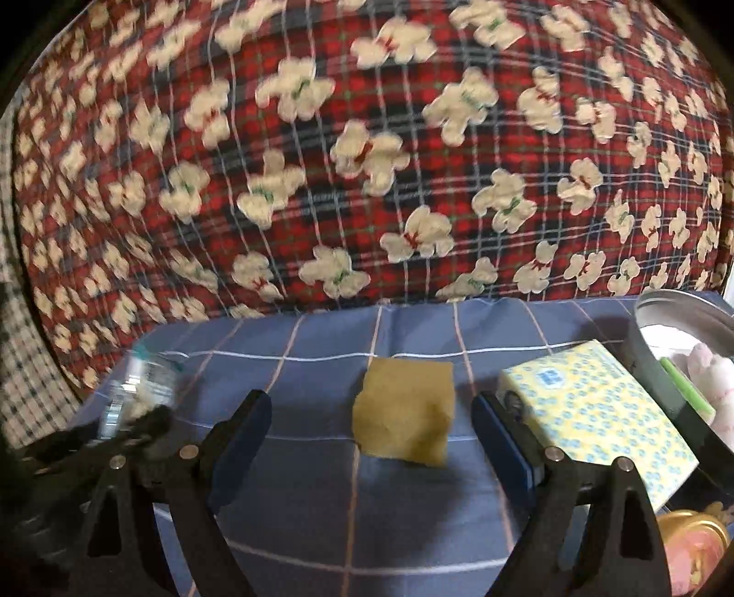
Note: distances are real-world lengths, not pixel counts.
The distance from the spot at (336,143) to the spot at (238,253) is 16.3 cm.
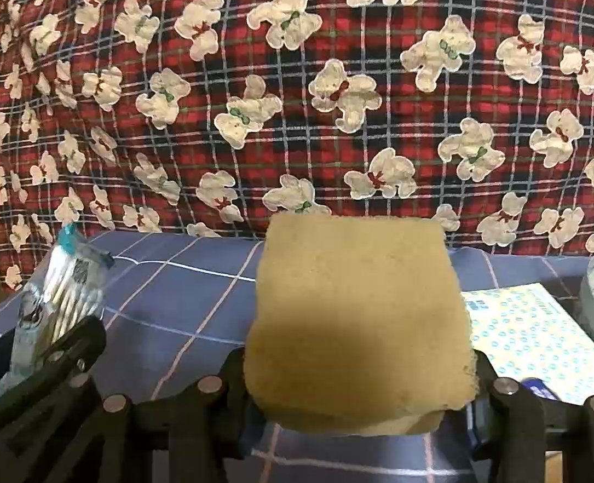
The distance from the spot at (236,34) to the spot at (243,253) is 24.1 cm.
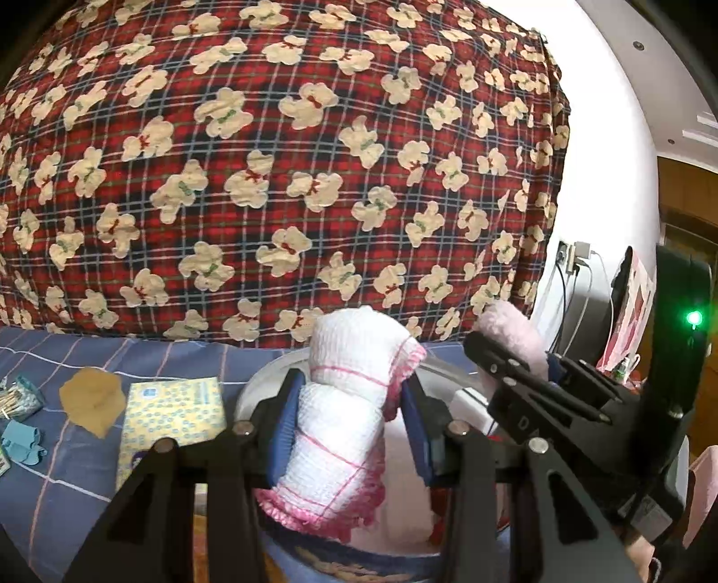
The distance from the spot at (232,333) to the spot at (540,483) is 41.7 cm.
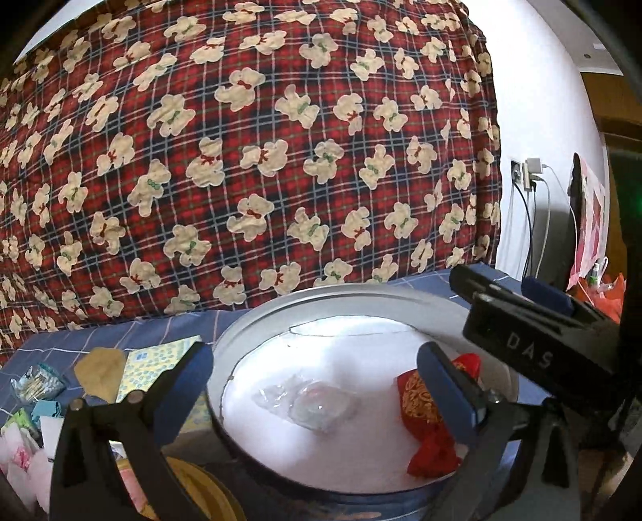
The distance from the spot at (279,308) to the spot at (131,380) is 19.2 cm.
